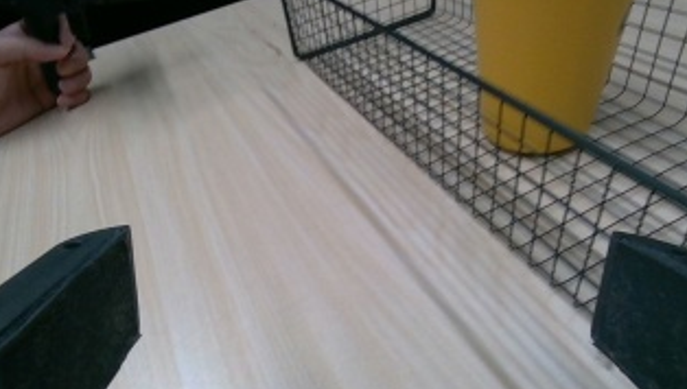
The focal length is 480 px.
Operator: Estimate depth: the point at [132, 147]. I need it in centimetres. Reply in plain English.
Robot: About 35.5 centimetres.
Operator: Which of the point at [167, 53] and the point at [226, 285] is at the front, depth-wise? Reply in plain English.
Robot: That's the point at [226, 285].
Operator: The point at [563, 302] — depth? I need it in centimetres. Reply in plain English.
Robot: 20.2 centimetres.
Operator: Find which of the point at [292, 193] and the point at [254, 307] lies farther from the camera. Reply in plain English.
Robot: The point at [292, 193], I'd say.
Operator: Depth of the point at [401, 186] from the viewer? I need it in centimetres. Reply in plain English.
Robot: Maybe 27.4 centimetres.
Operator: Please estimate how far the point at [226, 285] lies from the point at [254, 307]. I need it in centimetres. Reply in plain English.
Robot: ~2.3 centimetres
